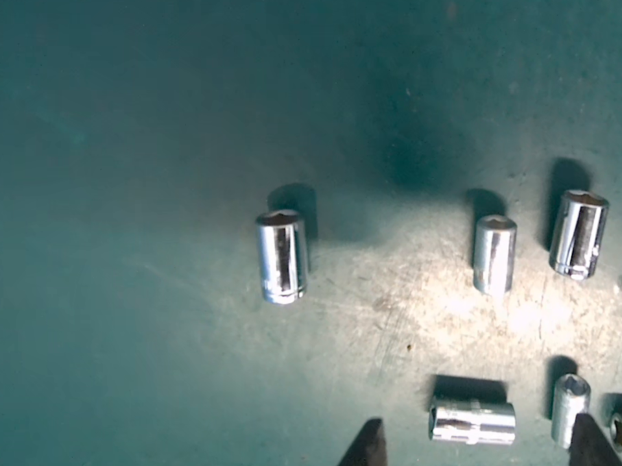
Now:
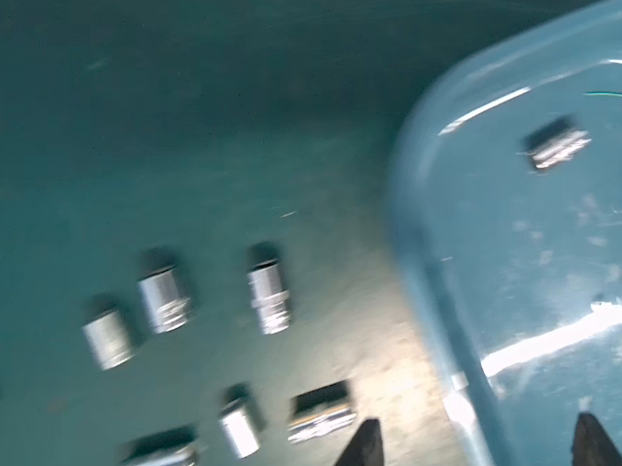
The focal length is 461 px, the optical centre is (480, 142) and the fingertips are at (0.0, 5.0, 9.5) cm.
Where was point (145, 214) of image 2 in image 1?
[589, 114]
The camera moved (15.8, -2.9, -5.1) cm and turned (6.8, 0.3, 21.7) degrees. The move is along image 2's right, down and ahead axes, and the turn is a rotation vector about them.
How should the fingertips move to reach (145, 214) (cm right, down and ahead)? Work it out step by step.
In image 1: (589, 114)
Lens distortion: small
With the camera's turn undone = (589, 114) rotated by (-6.8, -0.3, -21.7) degrees = (578, 130)
Parallax in x = 578 - 145 = 433 px
Pixels from centre = 578 - 480 = 98 px
Depth = (focal length * move right - pixels from centre * move ahead) / parallax = (461 * 15.8 - 98 * (-5.1)) / 433 = (7283.8 - (-499.8)) / 433 = 7783.6 / 433 = 18.0 cm
Right of the camera: about -13.1 cm
Down from the camera: about 2.6 cm
Offset = (right, down, depth) - fingertips = (-13.1, 2.6, 18.0) - (0.0, 5.0, 9.5) = (-13.1, -2.4, 8.5) cm
Between the fingers? no
